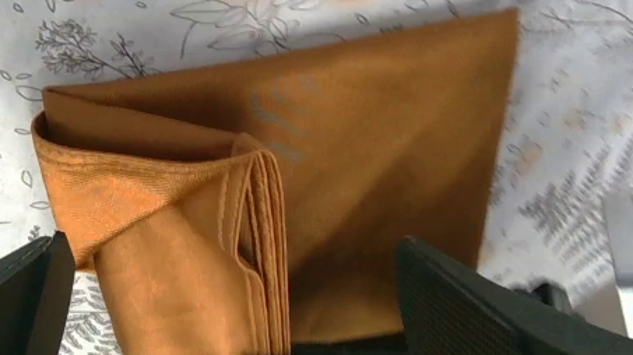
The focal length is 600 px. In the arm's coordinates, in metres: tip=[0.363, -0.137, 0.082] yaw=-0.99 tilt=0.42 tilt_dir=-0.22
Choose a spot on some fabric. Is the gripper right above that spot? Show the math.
Fabric: pixel (245, 175)
Spot straight below the gripper: (192, 165)
Offset right in the image ≈ 0.014 m
Offset up in the image ≈ -0.002 m
Image right, in the arm's axes = (cos(yaw), sin(yaw)) = (cos(-0.99), sin(-0.99)) = (0.549, -0.836)
Image up, in the arm's axes = (-sin(yaw), cos(yaw)) = (0.836, 0.549)
Move = offset right × image right + offset up × image up = 0.014 × (0.549, -0.836) + (-0.002) × (0.836, 0.549) = (0.006, -0.013) m
New position = tip + move = (0.363, -0.137) + (0.006, -0.013) = (0.369, -0.150) m
Distance to move = √(0.006² + (-0.013)²) = 0.014 m
Lined up (within 0.02 m)? 0.014 < 0.02, so yes
